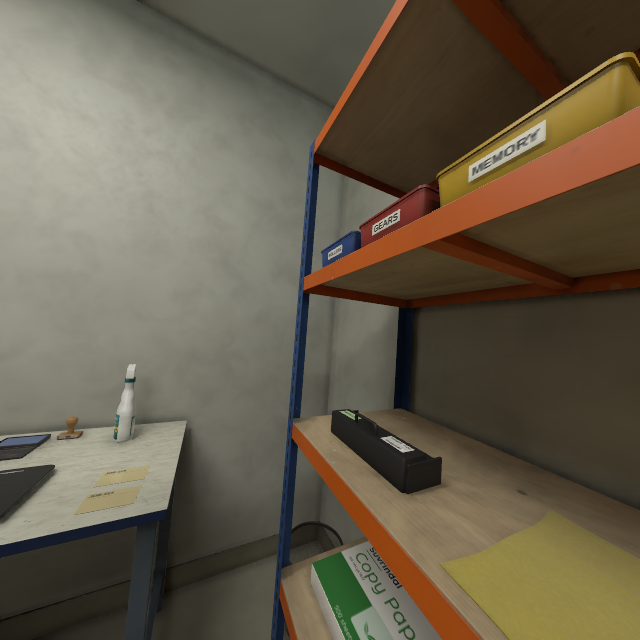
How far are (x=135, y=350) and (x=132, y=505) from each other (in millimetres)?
662

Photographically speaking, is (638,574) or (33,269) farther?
(33,269)

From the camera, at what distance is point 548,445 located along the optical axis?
0.514m

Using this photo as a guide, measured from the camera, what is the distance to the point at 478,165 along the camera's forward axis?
266mm

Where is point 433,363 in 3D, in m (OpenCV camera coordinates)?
(0.387, 0.148, 0.791)

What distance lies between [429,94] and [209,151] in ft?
3.516

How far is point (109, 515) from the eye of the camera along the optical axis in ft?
1.729

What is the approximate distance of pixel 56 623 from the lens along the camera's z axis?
889 mm

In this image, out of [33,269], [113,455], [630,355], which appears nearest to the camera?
[630,355]

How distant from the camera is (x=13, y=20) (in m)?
0.883

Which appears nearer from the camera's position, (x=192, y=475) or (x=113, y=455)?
(x=113, y=455)

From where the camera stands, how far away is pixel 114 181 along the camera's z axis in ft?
3.288

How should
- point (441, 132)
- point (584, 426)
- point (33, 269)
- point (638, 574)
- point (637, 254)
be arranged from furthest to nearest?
1. point (33, 269)
2. point (441, 132)
3. point (584, 426)
4. point (637, 254)
5. point (638, 574)

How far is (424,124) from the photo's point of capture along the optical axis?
0.624 metres

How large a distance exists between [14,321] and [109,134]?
33.38 inches

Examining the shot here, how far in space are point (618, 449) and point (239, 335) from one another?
4.120ft

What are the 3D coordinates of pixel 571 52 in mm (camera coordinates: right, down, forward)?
(490, -521, 452)

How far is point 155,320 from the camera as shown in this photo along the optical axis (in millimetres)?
1054

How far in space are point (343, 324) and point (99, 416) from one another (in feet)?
3.869

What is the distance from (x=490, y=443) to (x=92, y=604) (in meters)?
1.626

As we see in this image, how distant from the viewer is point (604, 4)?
38.7 centimetres

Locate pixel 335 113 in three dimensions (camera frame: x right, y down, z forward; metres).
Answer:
(0.040, -0.529, 0.594)

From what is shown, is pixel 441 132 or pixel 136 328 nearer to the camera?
pixel 441 132
